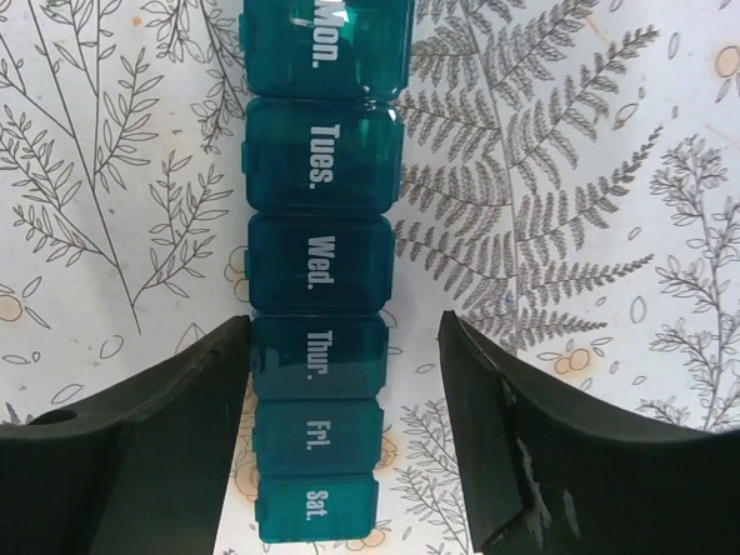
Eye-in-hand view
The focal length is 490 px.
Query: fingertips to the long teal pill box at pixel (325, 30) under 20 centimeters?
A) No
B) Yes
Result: B)
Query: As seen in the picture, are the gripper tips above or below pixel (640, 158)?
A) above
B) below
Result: B)
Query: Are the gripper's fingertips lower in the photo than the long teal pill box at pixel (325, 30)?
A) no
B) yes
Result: B)
